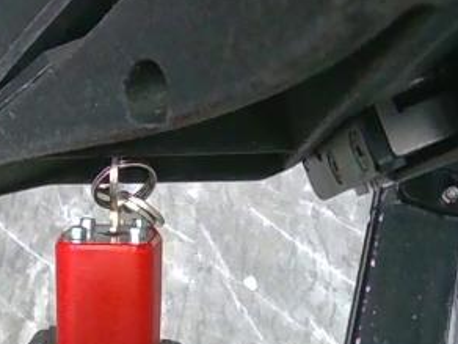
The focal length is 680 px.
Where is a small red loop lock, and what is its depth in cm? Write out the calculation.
Position in the image: (107, 263)
Opposite edges: (57, 315), (159, 315)
Span in pixels = 159 - 57 = 102 px
Real span ≈ 1.8 cm
Depth = focal length * real span / span in pixels = 680 * 1.8 / 102 = 12.0 cm
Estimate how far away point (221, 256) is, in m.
0.49
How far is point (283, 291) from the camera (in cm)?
47.8
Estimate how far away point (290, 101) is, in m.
0.11
